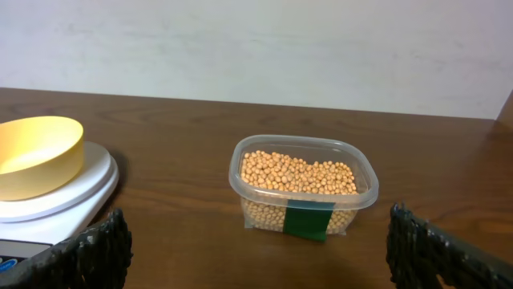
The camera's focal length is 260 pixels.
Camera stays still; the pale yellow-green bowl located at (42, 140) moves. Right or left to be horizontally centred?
right
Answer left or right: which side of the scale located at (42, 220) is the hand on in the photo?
right
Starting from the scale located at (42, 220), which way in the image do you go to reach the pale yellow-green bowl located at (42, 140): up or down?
up
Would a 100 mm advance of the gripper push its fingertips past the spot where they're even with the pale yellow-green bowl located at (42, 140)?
no
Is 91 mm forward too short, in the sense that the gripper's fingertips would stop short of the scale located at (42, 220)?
yes
